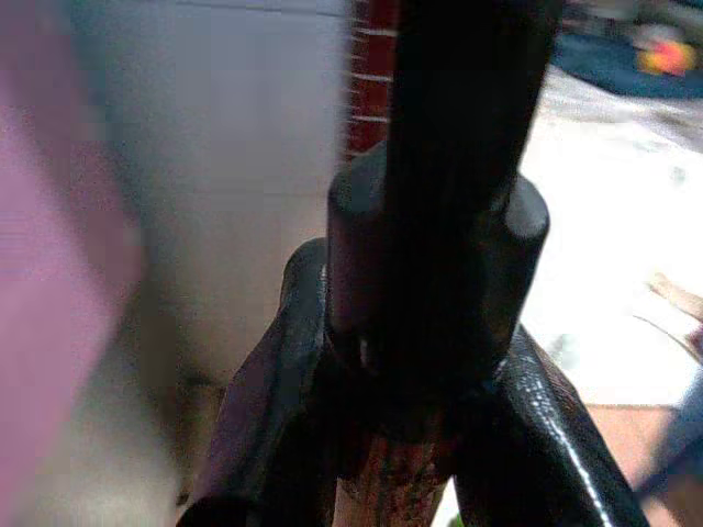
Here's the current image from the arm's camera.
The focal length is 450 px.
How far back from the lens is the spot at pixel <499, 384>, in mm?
62 mm
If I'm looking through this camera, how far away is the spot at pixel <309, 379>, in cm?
6.1 cm
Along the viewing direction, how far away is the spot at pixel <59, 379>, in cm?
43.2 cm
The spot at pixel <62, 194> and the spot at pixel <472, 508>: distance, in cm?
48.8 cm
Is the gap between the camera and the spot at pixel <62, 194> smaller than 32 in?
Yep
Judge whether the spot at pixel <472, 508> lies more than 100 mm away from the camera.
Nope
